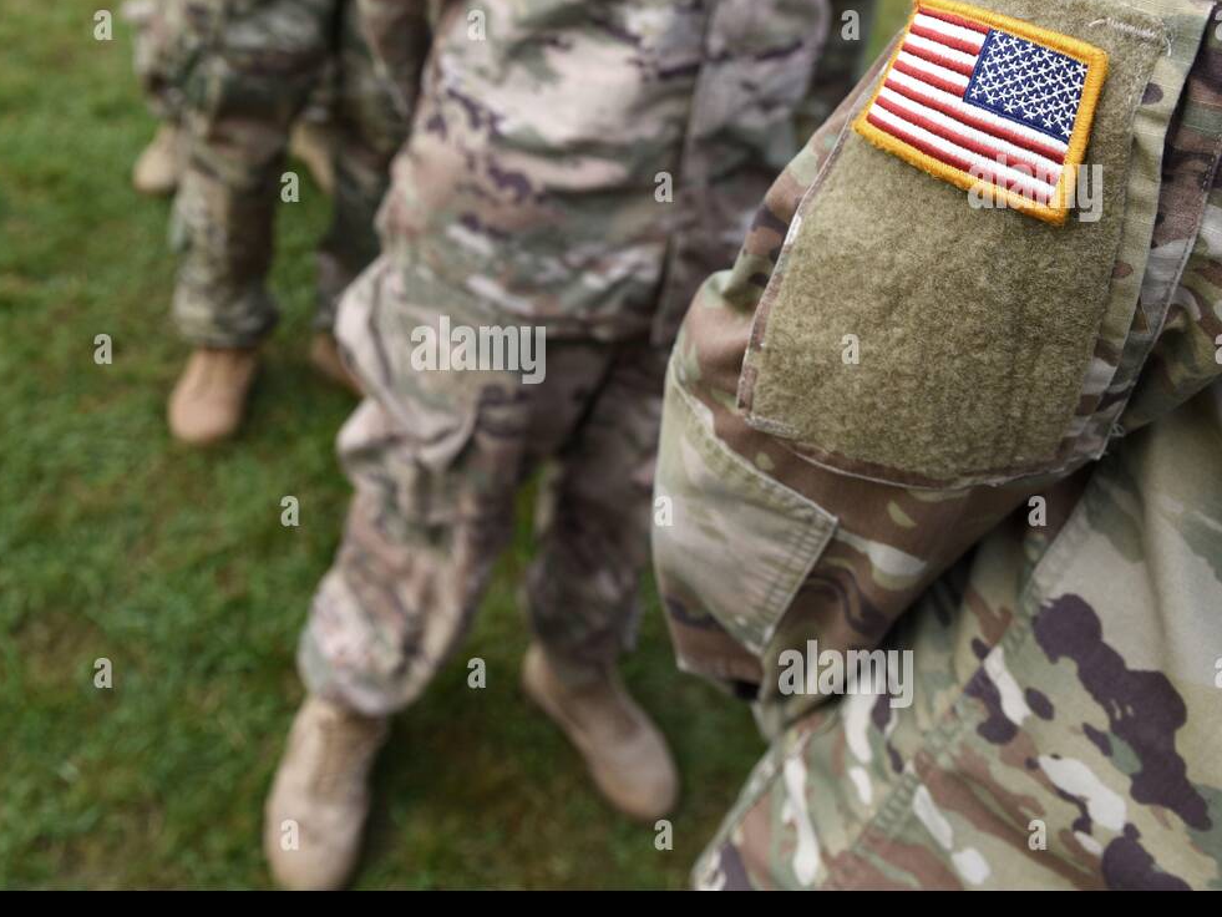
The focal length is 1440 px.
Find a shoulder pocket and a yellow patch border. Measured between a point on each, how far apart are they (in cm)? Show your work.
Shoulder pocket: at (978, 263), depth: about 52.5 cm
Yellow patch border: at (968, 181), depth: about 52.0 cm
Offset in the image plane: about 3.0 cm
Depth offset = 52.5 - 52.0 = 0.5 cm
Distance = sqrt(offset in the image plane^2 + depth offset^2) = sqrt(3.0^2 + 0.5^2) = 3.0 cm
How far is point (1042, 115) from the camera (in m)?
0.52
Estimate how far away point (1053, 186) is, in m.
0.51
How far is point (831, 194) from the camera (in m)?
0.56
